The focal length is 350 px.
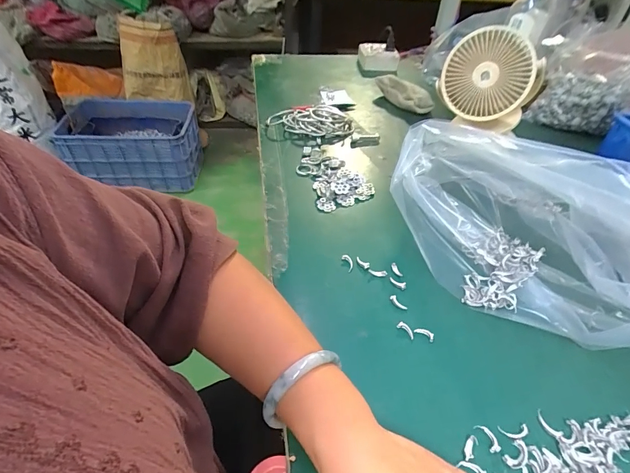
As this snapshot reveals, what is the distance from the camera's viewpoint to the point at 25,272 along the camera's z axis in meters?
0.160

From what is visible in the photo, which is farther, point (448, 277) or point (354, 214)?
point (354, 214)

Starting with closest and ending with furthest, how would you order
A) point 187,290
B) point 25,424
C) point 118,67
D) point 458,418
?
point 25,424 → point 187,290 → point 458,418 → point 118,67

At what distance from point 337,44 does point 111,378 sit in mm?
1646

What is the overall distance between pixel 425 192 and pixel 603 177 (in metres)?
0.183

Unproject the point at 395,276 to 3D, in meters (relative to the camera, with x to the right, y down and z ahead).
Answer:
(0.092, 0.045, 0.404)

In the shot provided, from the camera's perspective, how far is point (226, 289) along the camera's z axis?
0.271m

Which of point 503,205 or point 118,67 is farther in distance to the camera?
point 118,67

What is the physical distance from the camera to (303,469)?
269 millimetres

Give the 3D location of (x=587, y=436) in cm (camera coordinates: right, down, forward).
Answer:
(22.6, 16.5, 29.2)

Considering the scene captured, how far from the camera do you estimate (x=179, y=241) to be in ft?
0.878

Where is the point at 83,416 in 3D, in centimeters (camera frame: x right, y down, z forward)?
(-10.0, 7.7, 15.2)

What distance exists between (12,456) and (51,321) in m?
0.057

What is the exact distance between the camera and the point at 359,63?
0.915 metres

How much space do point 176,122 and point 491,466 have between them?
5.318 feet

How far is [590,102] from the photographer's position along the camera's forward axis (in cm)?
63.9

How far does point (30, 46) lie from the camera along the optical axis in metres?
1.477

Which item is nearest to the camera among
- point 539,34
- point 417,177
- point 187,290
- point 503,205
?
point 187,290

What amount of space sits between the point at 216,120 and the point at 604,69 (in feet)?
5.529

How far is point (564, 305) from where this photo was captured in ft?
1.228

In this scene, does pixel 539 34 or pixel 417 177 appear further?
pixel 539 34

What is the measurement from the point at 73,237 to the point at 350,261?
0.283 metres

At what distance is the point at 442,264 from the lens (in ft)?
1.359
